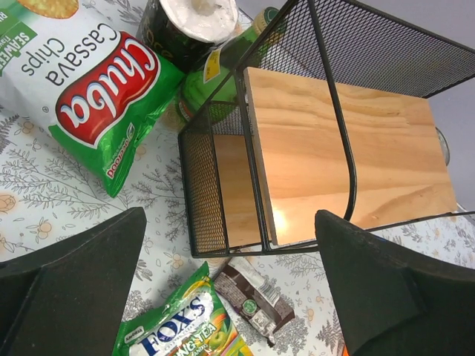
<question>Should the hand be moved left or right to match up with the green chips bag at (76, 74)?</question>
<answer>Left</answer>
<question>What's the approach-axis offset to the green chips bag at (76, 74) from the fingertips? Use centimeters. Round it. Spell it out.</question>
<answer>Sixteen centimetres</answer>
